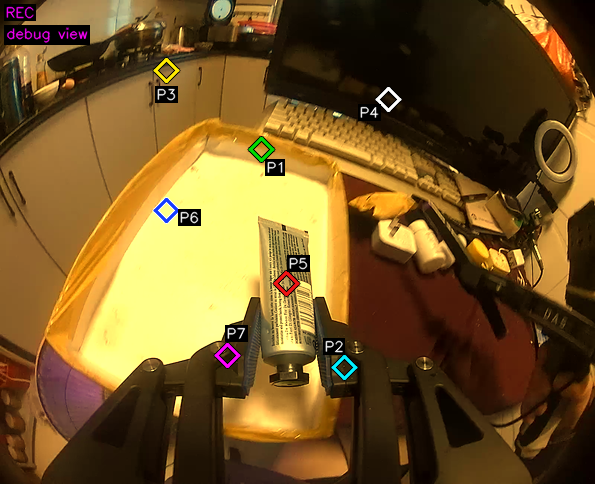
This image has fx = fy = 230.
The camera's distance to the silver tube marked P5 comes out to 0.11m.
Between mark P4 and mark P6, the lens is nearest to mark P6.
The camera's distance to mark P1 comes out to 0.27m.
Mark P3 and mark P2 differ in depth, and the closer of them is mark P2.
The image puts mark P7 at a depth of 0.07m.
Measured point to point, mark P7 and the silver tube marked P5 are 0.05m apart.
